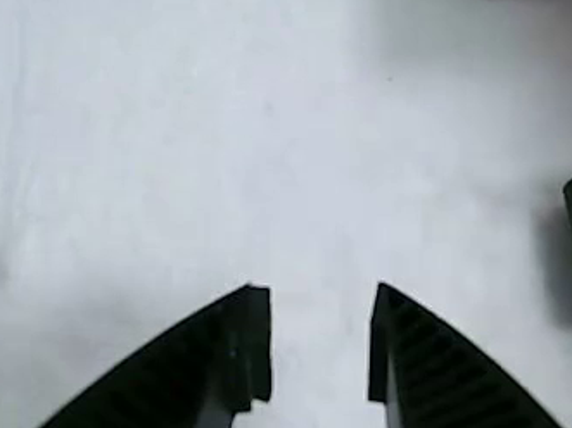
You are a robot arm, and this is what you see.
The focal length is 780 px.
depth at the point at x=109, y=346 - 184 millimeters
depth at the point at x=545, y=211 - 182 millimeters
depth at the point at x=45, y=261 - 196 millimeters
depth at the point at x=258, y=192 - 195 millimeters
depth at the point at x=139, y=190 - 201 millimeters
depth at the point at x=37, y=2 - 233 millimeters
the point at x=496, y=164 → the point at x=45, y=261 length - 114 millimeters
